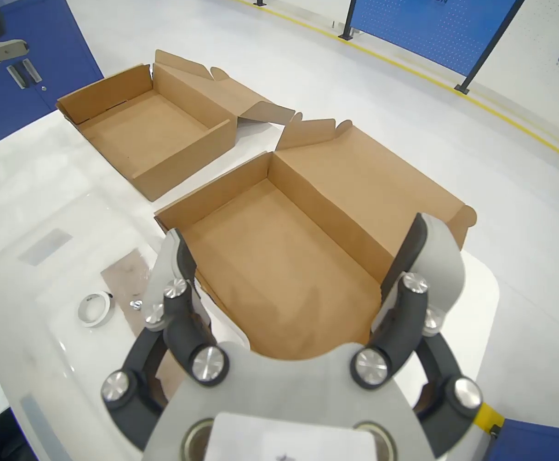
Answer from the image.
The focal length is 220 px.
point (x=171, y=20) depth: 8.3 ft
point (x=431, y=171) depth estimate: 5.1 ft
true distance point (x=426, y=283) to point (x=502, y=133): 9.5 ft
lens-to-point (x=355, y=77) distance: 7.0 ft
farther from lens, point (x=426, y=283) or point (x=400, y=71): Point (x=400, y=71)
